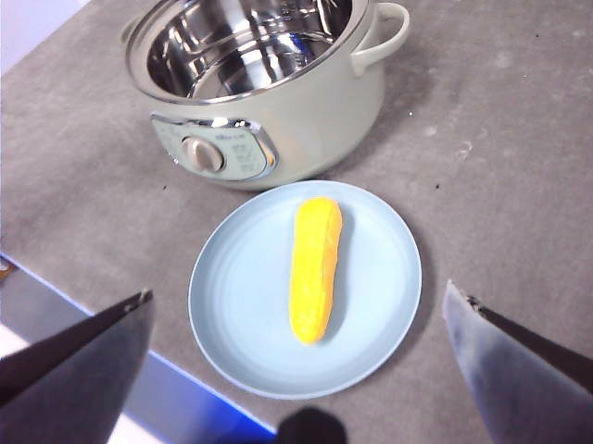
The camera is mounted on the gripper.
How wide is the corn located at (318, 222) from the gripper's point of view? Measure in cm.
Roughly 3.5cm
How wide is the light-blue plate located at (246, 338) from the gripper's point of view? Measure in cm.
Roughly 20.2cm
Give me the direct distance from the corn located at (318, 222) to the light-blue plate located at (246, 338). Measure in cm.
Roughly 11.8cm
Guess the length of the corn located at (318, 222). Measure in cm.
Roughly 13.0cm
From this vantage point, how far off is the corn located at (318, 222)? Measure in cm.
Roughly 36.5cm
Give me the range from the camera to the light-blue plate located at (246, 338). Measure in cm.
Roughly 35.9cm
